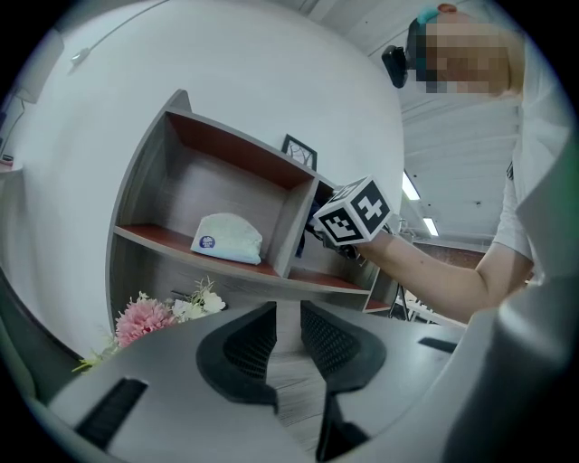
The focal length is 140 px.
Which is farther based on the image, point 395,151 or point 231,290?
point 395,151

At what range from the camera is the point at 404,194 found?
213.6 cm

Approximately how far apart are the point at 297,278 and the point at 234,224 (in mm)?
171

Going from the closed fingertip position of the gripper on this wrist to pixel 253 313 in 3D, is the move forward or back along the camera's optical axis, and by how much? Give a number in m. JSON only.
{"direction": "back", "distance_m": 0.025}

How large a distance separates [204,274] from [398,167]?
1.04 meters

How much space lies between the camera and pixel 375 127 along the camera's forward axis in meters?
0.53

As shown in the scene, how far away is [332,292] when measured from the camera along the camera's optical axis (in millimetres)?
483

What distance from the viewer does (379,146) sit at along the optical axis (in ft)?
1.79

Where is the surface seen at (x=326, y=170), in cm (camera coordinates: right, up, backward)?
(11.9, 20.6, -42.1)

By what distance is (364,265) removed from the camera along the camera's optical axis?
0.42m

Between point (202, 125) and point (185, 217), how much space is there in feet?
0.68

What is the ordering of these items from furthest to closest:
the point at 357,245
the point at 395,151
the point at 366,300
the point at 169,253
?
the point at 395,151 > the point at 366,300 > the point at 357,245 > the point at 169,253

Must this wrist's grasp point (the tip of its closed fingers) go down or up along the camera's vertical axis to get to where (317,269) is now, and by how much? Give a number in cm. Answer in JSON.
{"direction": "down", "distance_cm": 7.3}

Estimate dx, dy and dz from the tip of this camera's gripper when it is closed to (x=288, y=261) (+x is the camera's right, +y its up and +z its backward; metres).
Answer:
(-0.012, -0.002, -0.141)

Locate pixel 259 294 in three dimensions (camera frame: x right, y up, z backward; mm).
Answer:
(-90, -179, -367)

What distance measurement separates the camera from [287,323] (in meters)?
0.41

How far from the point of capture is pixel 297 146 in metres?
0.36

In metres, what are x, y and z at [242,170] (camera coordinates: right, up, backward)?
(-0.122, 0.159, -0.321)

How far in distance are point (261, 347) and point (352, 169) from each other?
1.875 ft

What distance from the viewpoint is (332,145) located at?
1.396 feet

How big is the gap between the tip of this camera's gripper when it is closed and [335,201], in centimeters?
13.0

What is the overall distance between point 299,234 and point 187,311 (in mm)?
212

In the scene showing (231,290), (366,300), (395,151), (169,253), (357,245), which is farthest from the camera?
(395,151)

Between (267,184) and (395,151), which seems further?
(395,151)

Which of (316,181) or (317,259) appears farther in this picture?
(317,259)

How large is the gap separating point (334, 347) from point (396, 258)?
0.616ft

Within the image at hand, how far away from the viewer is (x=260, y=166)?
28.5cm
